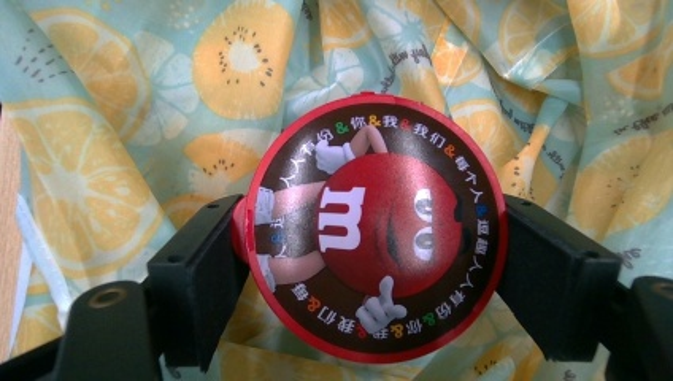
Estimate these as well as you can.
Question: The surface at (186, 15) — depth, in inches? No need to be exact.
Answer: 5 inches

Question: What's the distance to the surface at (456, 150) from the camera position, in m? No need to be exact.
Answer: 0.08 metres

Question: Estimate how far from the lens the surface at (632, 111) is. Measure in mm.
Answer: 133 millimetres

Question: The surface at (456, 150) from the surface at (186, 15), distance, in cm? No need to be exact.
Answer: 12 centimetres

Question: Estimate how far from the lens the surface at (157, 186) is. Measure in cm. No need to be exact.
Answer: 14 centimetres

